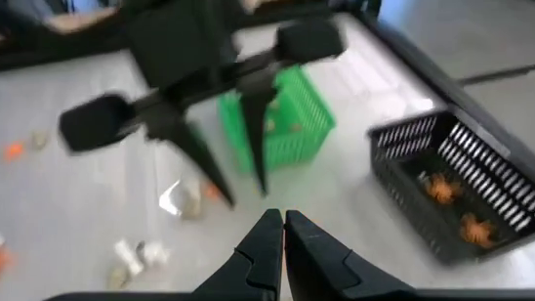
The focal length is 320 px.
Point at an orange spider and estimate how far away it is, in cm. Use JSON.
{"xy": [443, 190], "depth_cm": 33.1}
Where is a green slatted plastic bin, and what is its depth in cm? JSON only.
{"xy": [298, 118], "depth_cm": 40.5}
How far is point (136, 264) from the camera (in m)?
0.287
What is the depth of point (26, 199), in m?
0.347
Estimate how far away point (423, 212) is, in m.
0.278
